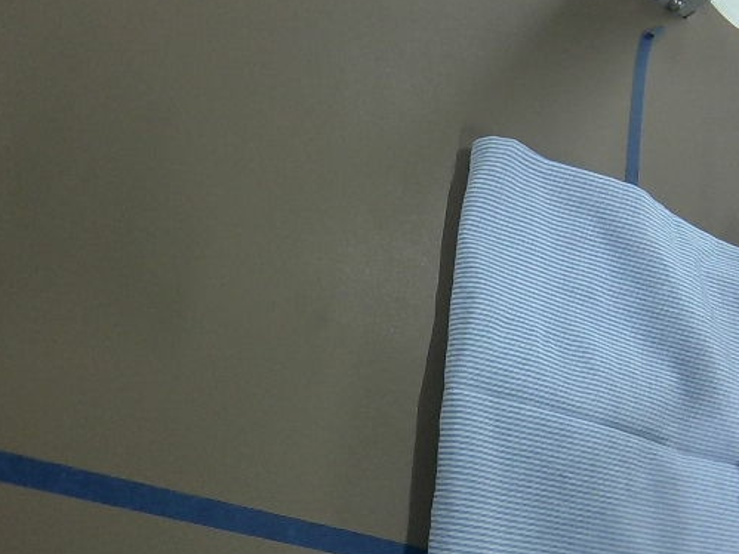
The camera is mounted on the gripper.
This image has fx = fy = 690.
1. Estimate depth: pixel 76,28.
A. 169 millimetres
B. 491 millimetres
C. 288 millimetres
C.
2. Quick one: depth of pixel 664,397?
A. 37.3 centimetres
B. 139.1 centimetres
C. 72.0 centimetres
A.
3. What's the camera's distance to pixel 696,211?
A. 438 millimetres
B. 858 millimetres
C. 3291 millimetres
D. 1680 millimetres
A.
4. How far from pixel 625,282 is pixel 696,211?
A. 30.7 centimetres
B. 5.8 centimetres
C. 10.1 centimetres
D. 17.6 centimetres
C.
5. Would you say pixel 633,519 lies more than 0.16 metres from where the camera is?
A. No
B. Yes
B.
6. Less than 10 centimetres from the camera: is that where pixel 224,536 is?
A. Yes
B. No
B.
